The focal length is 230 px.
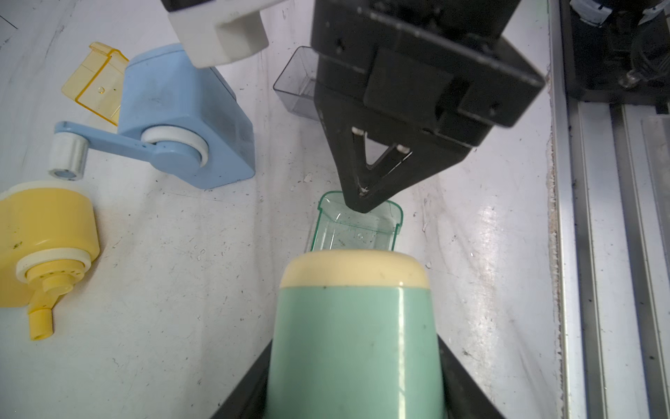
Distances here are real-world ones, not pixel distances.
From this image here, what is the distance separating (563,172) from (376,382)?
19.7 cm

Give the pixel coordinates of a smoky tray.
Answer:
(297,86)

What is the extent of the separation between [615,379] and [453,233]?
110 mm

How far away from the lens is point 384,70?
68mm

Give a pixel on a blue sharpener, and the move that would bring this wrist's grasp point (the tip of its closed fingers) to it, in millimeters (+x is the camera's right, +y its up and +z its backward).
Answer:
(182,119), offset (-94, 99, -39)

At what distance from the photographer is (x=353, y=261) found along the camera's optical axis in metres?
0.075

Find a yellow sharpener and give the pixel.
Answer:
[44,236]

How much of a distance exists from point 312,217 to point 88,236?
17.5 cm

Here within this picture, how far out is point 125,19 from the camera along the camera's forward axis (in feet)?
0.977

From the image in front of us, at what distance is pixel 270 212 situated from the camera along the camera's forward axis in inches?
7.40

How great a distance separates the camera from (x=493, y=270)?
0.155m

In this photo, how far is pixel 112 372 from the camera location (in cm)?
16.4

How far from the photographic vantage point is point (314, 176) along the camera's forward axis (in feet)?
0.635

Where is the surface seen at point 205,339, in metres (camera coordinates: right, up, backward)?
(-0.098, -0.084, -0.163)

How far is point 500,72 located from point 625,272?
17.3 centimetres

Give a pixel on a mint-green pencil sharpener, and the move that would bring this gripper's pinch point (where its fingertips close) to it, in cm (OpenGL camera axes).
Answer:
(358, 344), offset (0.3, 1.6, 3.1)

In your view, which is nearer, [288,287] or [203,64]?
[288,287]

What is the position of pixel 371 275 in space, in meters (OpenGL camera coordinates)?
(0.008, -0.019, -0.072)

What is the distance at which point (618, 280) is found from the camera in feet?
0.477

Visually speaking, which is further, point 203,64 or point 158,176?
point 158,176

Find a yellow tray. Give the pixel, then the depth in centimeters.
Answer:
(95, 79), 21.6 centimeters

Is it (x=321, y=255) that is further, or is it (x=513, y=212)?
(x=513, y=212)
